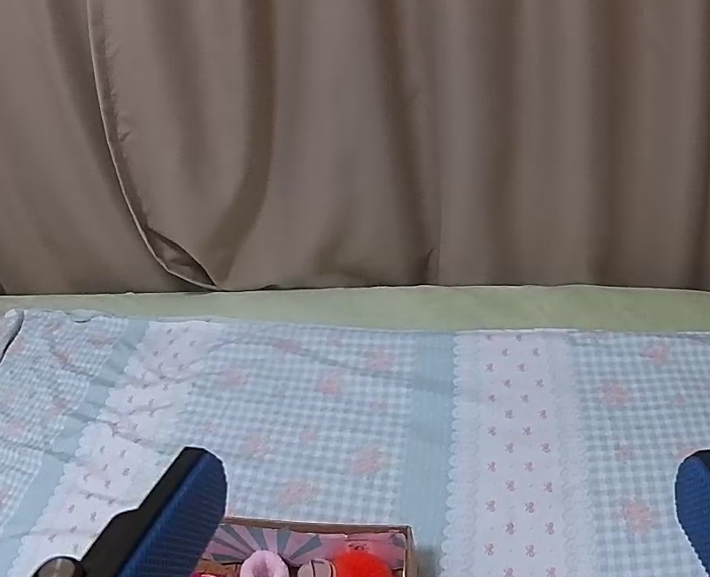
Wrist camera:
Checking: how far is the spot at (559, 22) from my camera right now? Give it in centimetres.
72.9cm

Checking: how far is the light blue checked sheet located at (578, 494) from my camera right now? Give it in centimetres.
60.2cm

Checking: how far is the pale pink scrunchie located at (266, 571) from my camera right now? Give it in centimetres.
55.7cm

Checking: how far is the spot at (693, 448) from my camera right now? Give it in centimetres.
60.5cm

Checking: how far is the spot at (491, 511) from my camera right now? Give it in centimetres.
61.1cm

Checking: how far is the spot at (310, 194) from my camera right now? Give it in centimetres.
96.5cm

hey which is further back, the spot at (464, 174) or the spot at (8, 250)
The spot at (8, 250)

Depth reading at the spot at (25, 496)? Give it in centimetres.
72.1cm

